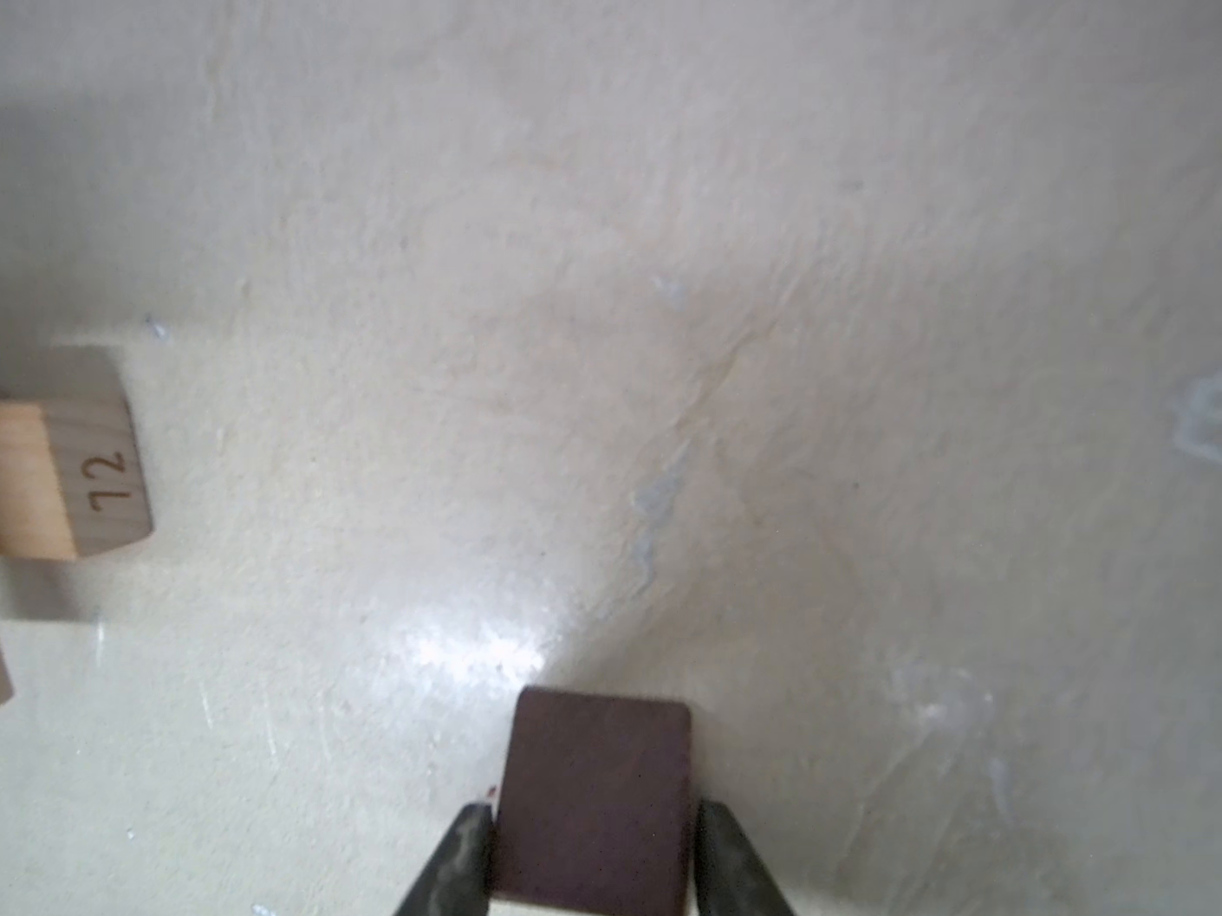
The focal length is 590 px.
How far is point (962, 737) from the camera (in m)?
0.087
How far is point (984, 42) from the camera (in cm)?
6.8
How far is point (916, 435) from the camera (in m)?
0.079
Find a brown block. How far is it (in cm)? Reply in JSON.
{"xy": [595, 789], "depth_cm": 9.3}
